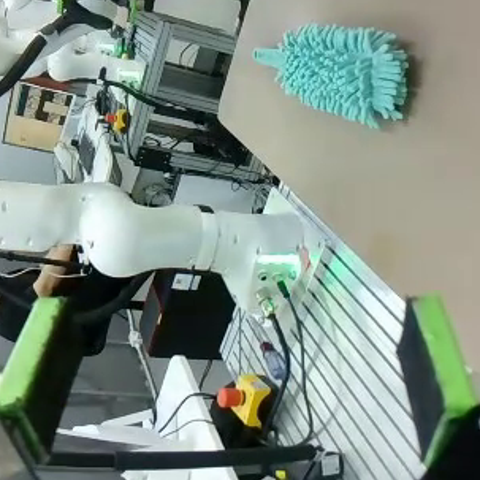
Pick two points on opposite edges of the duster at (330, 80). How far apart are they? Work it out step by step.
True size ≈ 10.7 cm
Edges: (329, 112), (334, 25)
Size in pixels = √((334 − 329)² + (112 − 25)²) = 87 px
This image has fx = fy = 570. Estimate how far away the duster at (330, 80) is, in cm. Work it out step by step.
Distance from the camera = focal length × true size / size in pixels = 570 × 10.7 / 87 = 70.1 cm
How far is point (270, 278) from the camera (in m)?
0.976
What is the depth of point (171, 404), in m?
1.126
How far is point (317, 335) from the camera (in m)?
0.907
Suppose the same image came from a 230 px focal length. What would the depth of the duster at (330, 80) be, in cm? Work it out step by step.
Distance from the camera = focal length × true size / size in pixels = 230 × 10.7 / 87 = 28.3 cm
